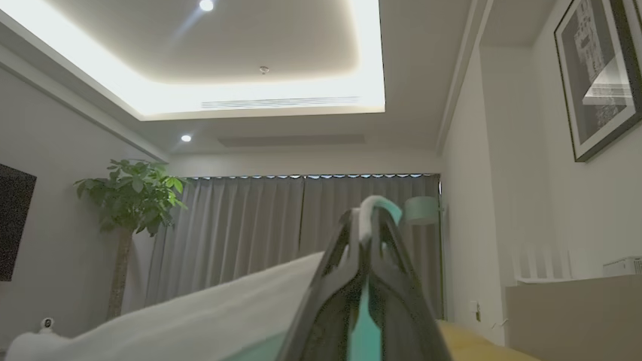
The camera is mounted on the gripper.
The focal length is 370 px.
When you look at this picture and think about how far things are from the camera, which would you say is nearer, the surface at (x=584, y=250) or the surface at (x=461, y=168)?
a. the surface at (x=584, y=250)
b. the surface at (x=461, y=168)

a

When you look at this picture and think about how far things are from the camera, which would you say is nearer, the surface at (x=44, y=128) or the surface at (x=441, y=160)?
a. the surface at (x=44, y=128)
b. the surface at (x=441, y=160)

a

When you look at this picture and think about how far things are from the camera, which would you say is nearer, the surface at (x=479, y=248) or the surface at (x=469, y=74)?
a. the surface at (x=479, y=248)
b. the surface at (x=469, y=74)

a

